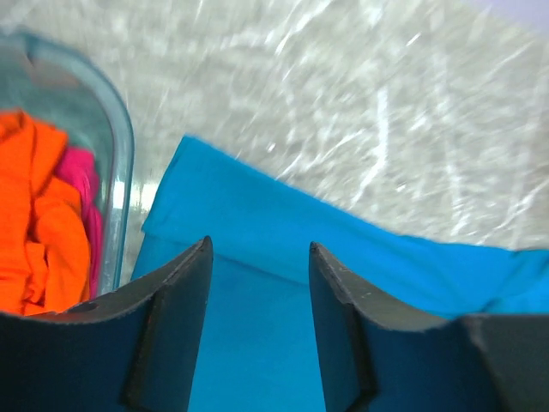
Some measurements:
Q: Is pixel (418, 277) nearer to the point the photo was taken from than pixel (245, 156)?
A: No
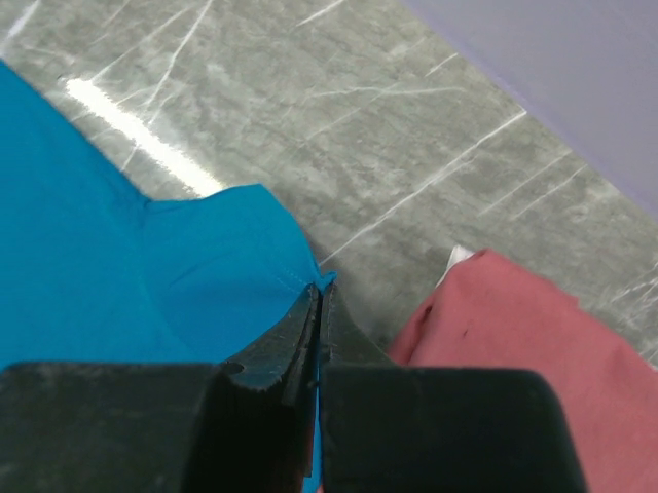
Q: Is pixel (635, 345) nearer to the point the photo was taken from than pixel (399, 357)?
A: No
